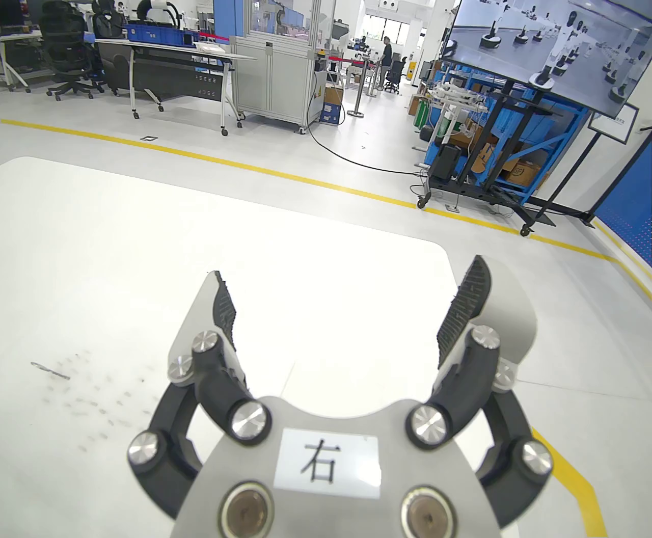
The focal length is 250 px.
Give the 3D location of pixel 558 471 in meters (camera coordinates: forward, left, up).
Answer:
(0.830, -0.864, -0.820)

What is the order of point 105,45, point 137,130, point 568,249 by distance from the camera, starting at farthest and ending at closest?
point 105,45 → point 137,130 → point 568,249

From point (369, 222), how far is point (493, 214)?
128.5cm

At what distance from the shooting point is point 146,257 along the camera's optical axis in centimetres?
35.8

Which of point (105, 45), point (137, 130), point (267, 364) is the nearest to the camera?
point (267, 364)

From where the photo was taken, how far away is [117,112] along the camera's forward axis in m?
2.598

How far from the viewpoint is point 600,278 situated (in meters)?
1.797

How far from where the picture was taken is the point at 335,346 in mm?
313

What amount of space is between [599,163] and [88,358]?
135.30 inches

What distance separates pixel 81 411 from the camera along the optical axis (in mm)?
210

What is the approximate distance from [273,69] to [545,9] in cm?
245.3

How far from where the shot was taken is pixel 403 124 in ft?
13.228

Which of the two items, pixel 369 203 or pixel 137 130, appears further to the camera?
pixel 137 130

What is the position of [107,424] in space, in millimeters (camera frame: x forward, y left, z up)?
(209, 218, -160)

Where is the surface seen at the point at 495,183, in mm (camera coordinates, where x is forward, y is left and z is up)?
(2344, -1594, 726)

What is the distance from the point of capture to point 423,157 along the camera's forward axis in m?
3.049

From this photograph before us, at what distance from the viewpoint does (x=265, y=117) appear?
10.494 ft

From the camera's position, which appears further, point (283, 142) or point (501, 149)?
point (283, 142)

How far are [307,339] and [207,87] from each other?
3.379m

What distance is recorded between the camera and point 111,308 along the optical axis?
29.0cm

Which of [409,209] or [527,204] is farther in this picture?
[527,204]

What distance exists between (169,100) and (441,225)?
381.1 centimetres

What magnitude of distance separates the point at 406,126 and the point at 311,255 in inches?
171.05
